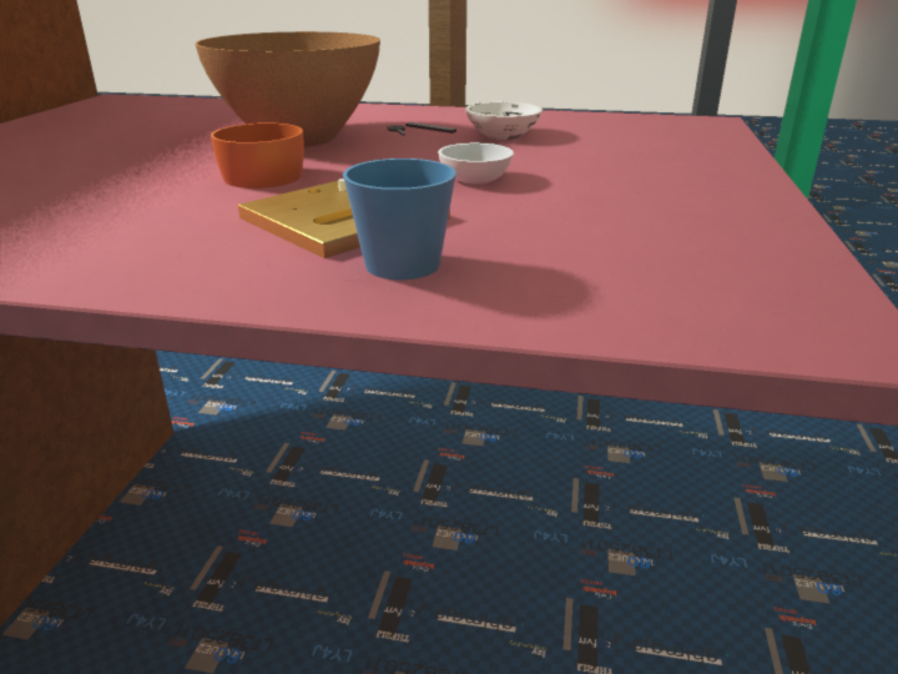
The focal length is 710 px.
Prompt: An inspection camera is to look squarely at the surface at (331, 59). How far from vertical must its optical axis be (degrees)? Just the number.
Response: 81

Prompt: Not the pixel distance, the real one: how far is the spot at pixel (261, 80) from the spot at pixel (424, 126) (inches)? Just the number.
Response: 10.7

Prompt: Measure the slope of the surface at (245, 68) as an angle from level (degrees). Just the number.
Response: 76

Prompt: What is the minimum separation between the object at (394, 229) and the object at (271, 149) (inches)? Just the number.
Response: 8.9

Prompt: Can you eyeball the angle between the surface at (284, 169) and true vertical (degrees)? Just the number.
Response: 9

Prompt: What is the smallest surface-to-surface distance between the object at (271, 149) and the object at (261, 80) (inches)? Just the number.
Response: 1.8

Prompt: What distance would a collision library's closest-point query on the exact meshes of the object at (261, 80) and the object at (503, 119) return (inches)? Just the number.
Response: 5.3

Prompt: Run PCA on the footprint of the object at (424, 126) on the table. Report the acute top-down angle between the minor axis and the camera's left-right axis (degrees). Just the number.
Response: 56

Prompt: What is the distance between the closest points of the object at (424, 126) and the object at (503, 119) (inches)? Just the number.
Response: 1.2

